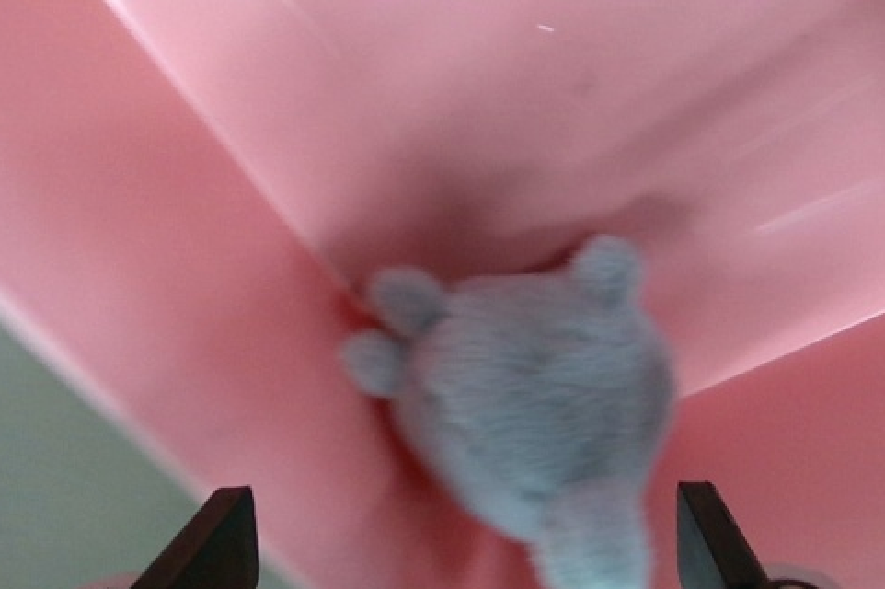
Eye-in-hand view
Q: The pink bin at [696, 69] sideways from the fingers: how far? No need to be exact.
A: Seen from the wrist camera, the pink bin at [696, 69] is offset from the fingertips by 0.07 m to the right.
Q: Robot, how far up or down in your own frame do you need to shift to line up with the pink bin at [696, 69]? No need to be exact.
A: From the hand camera's perspective, the pink bin at [696, 69] is offset from the gripper centerline by 0.10 m up.
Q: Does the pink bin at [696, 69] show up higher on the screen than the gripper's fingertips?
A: Yes.
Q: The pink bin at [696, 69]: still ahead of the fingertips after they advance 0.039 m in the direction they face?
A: Yes.
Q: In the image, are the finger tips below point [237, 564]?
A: No.
